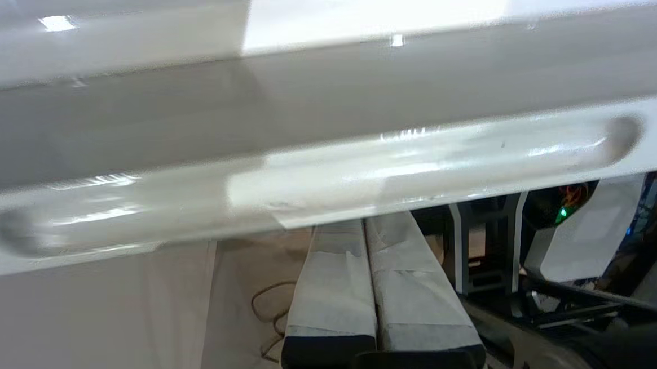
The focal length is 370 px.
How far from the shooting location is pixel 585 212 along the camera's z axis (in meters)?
0.61

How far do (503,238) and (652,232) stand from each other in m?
0.67

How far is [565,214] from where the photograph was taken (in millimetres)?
621

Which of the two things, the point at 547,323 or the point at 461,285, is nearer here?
the point at 547,323

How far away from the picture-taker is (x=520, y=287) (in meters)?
0.65

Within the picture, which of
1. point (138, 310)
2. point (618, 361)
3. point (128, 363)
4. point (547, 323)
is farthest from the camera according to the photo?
point (138, 310)

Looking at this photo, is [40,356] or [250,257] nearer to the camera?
[40,356]

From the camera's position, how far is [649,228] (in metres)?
0.98

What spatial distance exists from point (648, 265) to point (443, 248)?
2.693ft

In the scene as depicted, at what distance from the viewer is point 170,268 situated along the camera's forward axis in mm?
770

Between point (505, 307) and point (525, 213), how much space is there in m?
0.17

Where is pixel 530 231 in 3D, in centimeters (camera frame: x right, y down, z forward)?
(36.5, 8.5, 66.1)

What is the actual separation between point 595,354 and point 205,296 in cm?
60.8

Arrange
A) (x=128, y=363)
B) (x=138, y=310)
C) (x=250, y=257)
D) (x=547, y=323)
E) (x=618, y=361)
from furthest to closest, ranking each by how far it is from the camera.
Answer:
(x=250, y=257) > (x=138, y=310) > (x=128, y=363) > (x=547, y=323) > (x=618, y=361)

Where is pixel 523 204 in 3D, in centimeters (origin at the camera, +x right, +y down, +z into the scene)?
(34.6, 3.5, 65.0)

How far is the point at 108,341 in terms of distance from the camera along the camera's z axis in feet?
2.11

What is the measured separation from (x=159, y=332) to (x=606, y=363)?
650 millimetres

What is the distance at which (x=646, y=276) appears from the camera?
3.330 ft

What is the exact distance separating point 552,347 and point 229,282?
665 mm

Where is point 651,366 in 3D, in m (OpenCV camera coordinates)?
(0.277, 0.157, 0.312)

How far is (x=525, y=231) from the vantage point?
66.6cm

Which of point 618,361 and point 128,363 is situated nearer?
point 618,361

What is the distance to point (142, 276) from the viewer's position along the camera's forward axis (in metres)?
0.76
